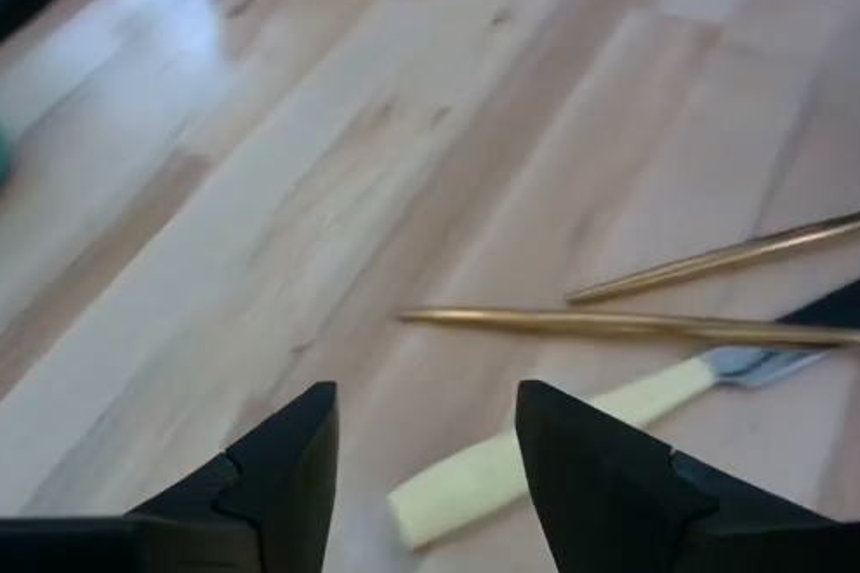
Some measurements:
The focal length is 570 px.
Q: Is the fingertip distance to the gold utensil near (798, 237) shorter than 8.3 cm?
A: No.
Q: distance from fingertips to the cream handle near (473, 483) in cm?
A: Approximately 8.2 cm.
